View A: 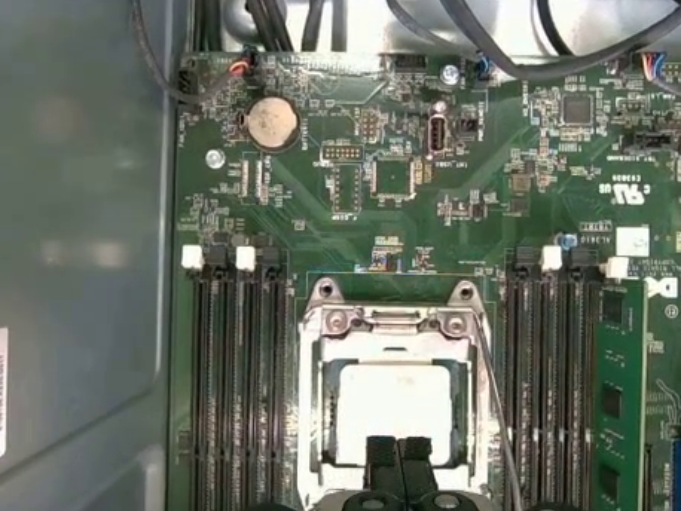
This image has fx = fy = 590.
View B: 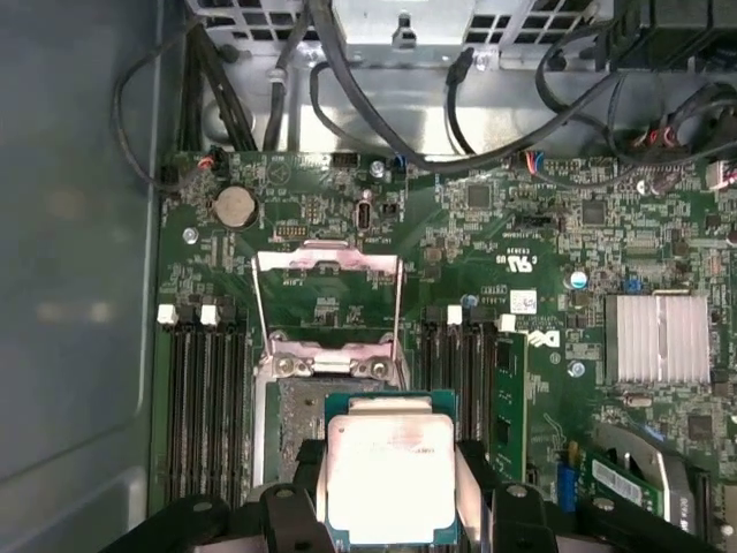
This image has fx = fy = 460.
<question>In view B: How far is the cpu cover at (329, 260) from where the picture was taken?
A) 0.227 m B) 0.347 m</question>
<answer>A</answer>
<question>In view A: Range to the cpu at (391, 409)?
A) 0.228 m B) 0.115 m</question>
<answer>A</answer>
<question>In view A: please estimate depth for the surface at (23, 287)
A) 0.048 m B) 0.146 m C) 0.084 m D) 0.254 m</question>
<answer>B</answer>
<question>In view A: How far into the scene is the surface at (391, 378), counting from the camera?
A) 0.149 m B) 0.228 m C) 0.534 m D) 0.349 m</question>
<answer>B</answer>
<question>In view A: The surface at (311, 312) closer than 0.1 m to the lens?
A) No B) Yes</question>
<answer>A</answer>
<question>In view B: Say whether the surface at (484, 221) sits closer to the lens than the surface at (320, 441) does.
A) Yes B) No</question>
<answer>B</answer>
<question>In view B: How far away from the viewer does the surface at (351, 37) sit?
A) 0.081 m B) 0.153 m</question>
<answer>B</answer>
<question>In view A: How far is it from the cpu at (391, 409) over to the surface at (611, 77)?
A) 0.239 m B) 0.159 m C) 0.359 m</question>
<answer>B</answer>
